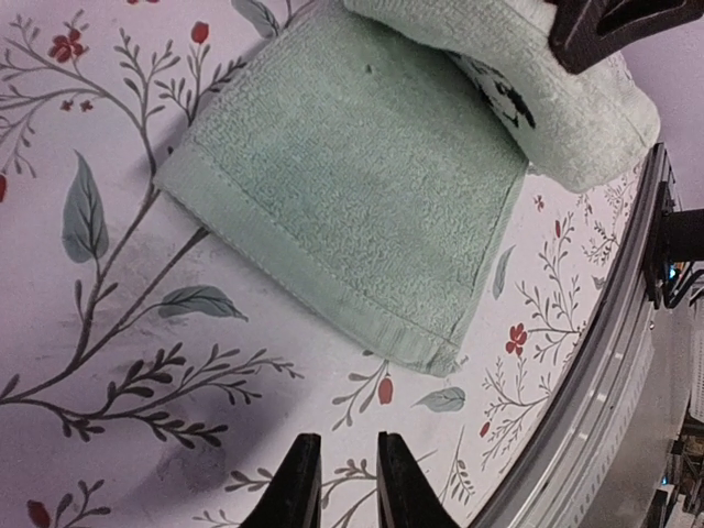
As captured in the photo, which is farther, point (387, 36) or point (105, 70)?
point (387, 36)

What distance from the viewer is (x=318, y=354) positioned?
0.123 metres

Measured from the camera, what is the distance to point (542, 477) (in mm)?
197

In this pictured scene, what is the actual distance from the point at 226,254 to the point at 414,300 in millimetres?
70

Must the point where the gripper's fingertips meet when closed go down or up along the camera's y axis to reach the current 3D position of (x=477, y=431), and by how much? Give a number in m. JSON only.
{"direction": "down", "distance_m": 0.033}

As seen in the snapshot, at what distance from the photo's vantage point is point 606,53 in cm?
8.2

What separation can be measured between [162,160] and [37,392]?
0.259 ft

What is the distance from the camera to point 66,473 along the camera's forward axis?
7.8 cm

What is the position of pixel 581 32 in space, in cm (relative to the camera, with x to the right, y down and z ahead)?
(6.3, -6.1, 7.5)

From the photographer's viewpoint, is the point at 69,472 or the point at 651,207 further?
the point at 651,207

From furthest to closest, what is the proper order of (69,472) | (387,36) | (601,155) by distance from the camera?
1. (387,36)
2. (601,155)
3. (69,472)

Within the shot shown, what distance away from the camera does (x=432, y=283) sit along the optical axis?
0.474 ft

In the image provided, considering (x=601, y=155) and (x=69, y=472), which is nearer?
(x=69, y=472)

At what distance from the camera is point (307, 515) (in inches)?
2.73

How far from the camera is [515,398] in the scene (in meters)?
0.179

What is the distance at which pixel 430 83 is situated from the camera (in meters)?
0.152

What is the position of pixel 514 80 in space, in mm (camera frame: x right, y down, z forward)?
(52, -56, 101)

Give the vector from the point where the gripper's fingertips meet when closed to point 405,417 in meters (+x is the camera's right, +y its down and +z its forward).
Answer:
(0.023, 0.012, 0.047)

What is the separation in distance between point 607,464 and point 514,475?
0.534 feet

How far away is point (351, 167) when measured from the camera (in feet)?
0.434

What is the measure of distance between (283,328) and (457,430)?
0.098m

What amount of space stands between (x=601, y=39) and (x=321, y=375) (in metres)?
0.138

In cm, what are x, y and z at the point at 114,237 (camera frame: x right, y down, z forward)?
(-6.7, -0.6, 9.3)

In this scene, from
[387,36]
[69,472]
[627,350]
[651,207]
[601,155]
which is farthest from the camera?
[651,207]

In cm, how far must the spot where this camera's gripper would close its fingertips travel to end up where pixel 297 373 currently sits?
3.4

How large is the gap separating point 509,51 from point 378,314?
9.6 cm

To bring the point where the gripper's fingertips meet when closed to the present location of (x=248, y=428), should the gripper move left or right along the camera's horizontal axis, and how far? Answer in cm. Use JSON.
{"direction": "left", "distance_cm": 3.2}
